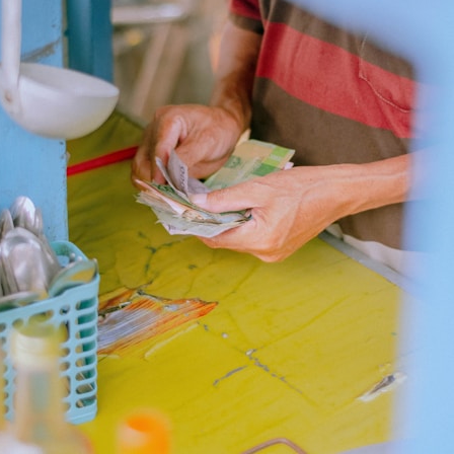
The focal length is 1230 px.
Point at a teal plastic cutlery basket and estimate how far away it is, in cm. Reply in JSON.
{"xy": [74, 345], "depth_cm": 108.1}
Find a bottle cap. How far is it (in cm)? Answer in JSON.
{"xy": [36, 344], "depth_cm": 73.9}
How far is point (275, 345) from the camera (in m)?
1.263
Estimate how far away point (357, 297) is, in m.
1.359
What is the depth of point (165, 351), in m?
1.245
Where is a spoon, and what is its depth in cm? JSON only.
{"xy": [27, 262], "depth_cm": 104.5}
